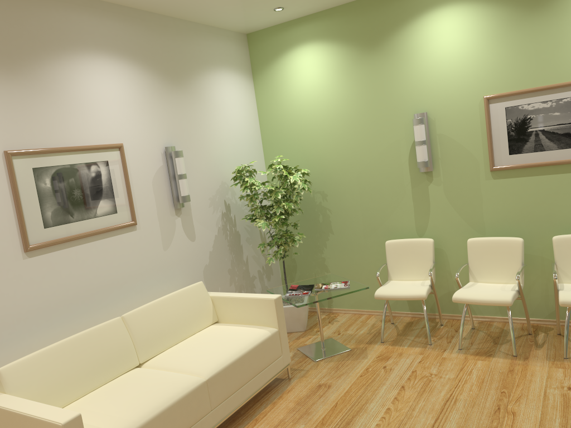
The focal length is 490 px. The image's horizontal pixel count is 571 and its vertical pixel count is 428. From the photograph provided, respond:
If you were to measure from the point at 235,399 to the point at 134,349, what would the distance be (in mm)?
833

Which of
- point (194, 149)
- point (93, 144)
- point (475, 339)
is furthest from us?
point (194, 149)

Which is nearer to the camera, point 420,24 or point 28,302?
point 28,302

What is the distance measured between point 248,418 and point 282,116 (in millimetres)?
3344

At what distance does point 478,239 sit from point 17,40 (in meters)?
4.13

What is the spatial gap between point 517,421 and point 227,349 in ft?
6.65

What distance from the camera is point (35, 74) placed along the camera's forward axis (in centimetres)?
354

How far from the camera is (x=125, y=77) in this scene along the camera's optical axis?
4225 millimetres

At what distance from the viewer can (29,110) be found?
348 cm

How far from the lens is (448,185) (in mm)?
4879

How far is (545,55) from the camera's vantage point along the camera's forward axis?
14.0 feet

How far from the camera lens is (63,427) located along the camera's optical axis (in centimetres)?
244

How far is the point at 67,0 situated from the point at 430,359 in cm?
412

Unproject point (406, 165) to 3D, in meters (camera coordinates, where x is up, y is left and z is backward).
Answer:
(0.49, -1.24, -5.06)

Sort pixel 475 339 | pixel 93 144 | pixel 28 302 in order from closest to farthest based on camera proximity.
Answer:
pixel 28 302 < pixel 93 144 < pixel 475 339

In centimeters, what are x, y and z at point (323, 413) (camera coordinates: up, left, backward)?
(-146, -27, -360)

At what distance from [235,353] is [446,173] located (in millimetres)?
2713

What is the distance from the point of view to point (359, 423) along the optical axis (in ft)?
11.2

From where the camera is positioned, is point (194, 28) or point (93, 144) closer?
point (93, 144)

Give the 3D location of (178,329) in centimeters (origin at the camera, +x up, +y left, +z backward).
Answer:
(-93, 87, -401)

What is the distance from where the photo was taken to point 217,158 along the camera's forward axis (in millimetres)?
5204

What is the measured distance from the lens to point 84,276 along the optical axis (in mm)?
3780
